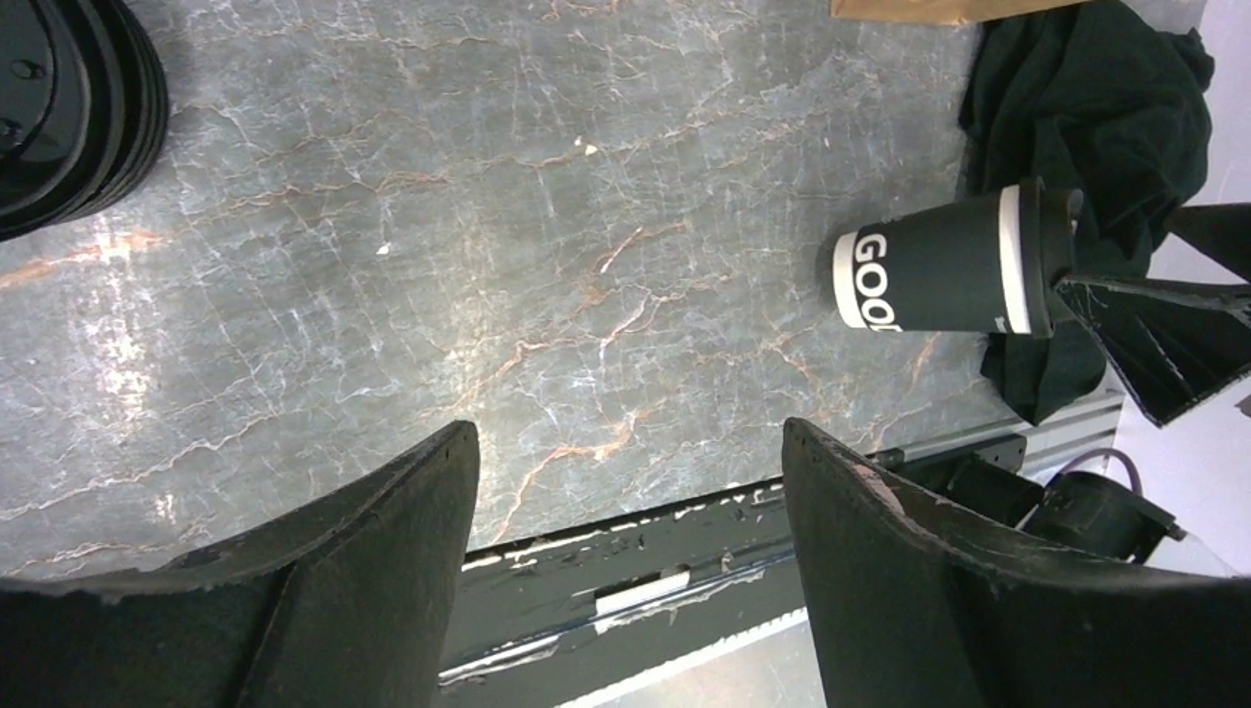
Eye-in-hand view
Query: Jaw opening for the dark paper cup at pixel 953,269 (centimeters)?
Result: Approximately 7.2 cm.
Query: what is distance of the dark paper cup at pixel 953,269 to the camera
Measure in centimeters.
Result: Approximately 34.4 cm.
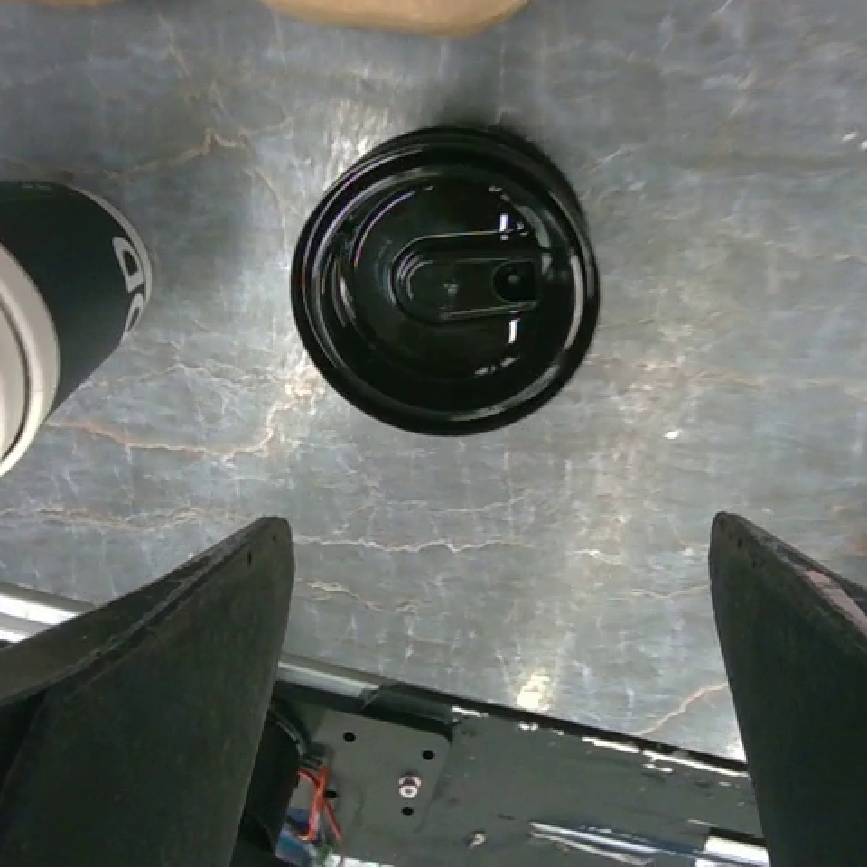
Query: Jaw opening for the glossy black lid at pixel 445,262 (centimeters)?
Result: Approximately 8.9 cm.
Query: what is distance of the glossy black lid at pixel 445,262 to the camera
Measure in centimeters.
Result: Approximately 23.7 cm.
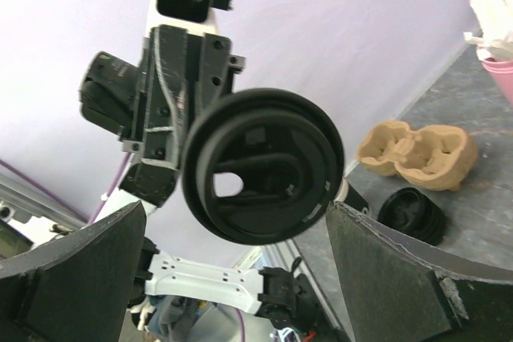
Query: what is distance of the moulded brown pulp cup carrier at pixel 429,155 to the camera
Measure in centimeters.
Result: Approximately 57.6 cm.
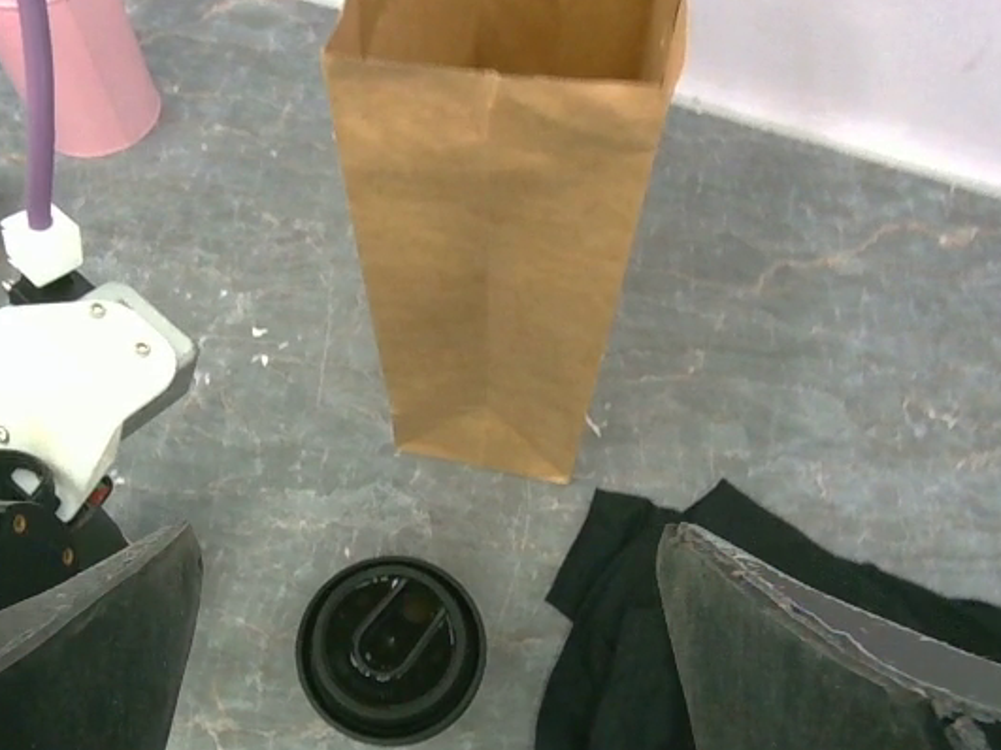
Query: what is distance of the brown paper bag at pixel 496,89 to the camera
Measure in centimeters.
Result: Approximately 27.1 cm.
